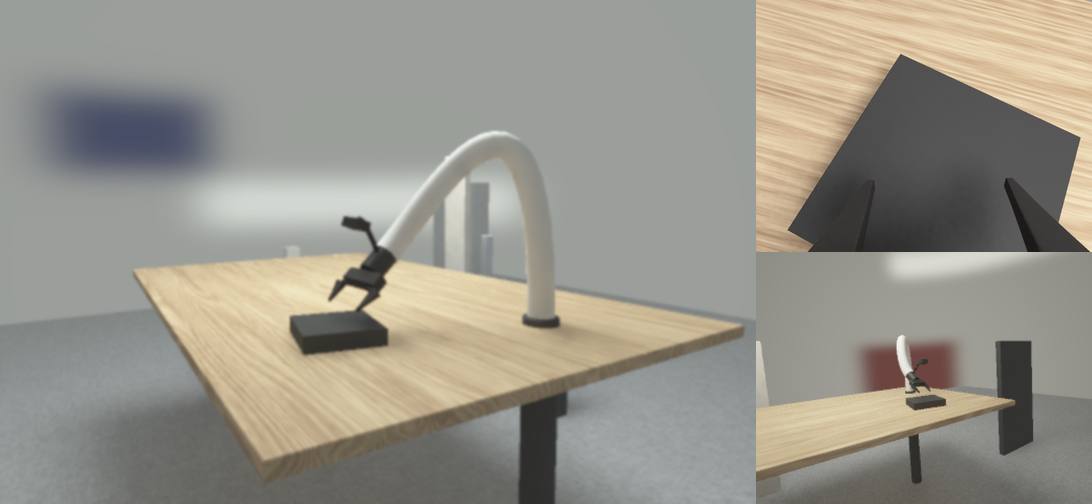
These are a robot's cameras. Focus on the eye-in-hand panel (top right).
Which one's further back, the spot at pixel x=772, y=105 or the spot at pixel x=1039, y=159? The spot at pixel x=772, y=105.
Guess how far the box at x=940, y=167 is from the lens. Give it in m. 0.204m.
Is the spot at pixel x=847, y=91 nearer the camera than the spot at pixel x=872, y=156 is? No.
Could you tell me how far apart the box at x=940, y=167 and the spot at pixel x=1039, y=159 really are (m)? 0.089m.
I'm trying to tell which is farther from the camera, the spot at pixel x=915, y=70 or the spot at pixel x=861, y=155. The spot at pixel x=915, y=70.
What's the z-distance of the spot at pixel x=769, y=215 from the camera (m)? 0.218m.
